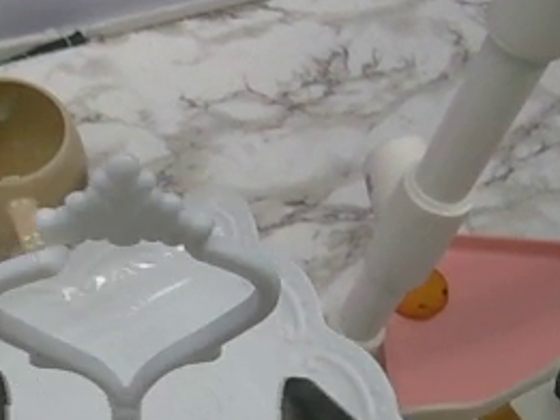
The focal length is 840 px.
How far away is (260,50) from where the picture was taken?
2.260 feet

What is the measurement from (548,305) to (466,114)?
27.3 centimetres

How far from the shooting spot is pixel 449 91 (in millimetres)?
696

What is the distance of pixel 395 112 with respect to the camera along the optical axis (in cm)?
67.1

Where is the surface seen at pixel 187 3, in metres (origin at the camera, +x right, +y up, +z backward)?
(-0.078, 0.170, -0.707)

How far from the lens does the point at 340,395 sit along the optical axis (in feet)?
0.718

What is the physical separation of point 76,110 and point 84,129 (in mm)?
20

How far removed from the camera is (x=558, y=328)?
0.568 meters

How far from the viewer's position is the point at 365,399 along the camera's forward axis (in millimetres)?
217

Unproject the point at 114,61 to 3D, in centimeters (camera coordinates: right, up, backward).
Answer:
(-12.9, 11.5, -65.5)

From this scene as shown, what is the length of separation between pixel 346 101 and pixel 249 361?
1.520ft

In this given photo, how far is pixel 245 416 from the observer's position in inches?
8.52

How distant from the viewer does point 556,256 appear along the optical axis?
60.4 cm

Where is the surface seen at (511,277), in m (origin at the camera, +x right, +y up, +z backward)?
(0.154, -0.047, -0.586)

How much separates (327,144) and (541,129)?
0.575 ft

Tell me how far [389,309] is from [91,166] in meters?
0.247

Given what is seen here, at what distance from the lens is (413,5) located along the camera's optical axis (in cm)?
75.5

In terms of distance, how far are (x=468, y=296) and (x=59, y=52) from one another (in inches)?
13.96
